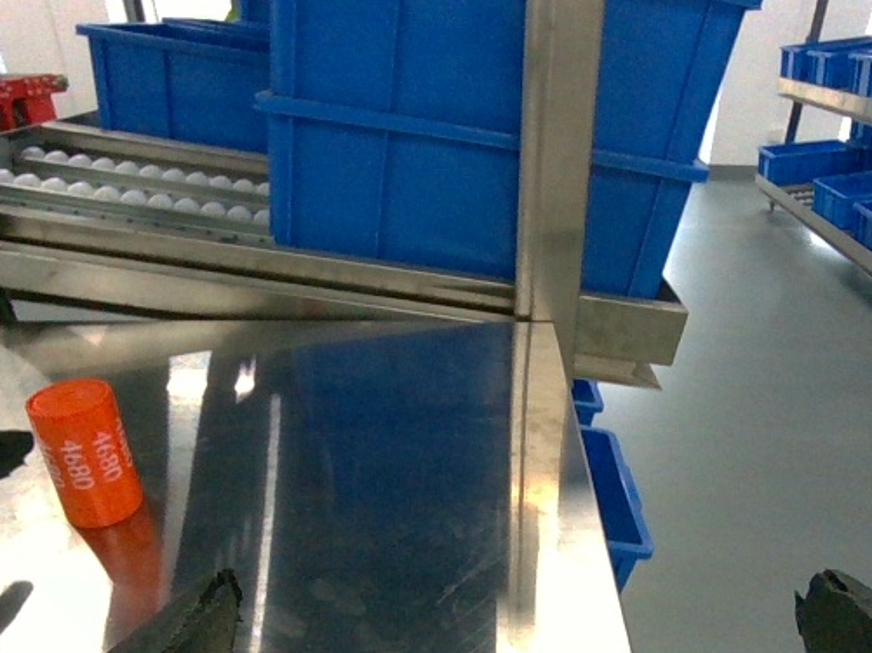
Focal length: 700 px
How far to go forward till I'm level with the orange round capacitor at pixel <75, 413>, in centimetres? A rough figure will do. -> ~27 cm
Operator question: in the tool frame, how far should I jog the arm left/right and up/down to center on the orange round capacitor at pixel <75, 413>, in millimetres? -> left: 227 mm, down: 118 mm
